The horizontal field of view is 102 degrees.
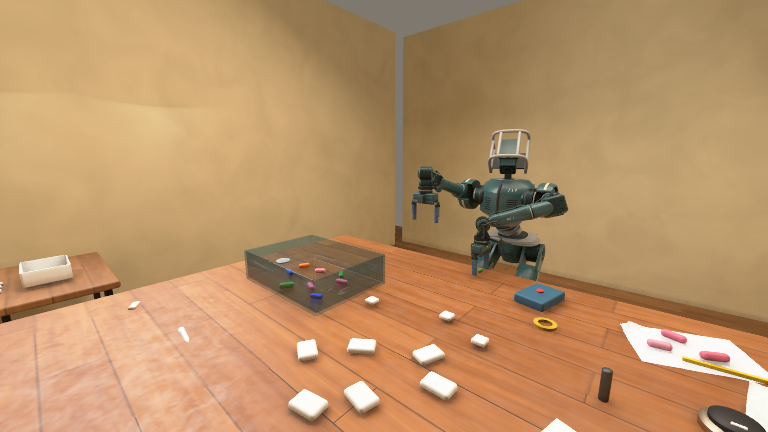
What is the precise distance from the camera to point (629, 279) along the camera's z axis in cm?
280.9

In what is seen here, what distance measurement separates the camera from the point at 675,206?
253.5cm

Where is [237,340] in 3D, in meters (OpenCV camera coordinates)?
(-0.428, 0.364, 0.911)

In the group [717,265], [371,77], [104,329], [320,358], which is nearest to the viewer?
[320,358]

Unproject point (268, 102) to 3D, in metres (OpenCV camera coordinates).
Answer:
(-1.011, -0.994, 2.728)

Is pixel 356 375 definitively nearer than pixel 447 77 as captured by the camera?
Yes

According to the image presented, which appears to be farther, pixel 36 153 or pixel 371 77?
pixel 371 77

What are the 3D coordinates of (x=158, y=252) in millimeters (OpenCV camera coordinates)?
(-1630, 264, 2253)

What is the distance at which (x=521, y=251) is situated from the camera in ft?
6.089

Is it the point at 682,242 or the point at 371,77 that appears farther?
the point at 371,77

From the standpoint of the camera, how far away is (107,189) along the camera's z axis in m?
2.001

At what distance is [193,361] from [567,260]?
3.281 meters

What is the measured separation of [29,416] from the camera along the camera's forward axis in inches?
25.56

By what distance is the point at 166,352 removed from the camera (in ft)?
2.813

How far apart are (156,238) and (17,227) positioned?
652 millimetres

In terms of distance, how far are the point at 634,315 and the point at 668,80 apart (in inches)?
95.84

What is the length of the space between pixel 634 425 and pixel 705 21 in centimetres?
309.3

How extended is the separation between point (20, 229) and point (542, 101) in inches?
157.66

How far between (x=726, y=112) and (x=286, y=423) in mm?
3375

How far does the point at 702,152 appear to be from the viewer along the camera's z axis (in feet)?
7.836

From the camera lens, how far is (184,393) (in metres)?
0.709

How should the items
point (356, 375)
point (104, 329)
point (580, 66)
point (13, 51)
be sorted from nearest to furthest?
point (356, 375) < point (104, 329) < point (13, 51) < point (580, 66)

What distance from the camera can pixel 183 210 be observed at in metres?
2.339
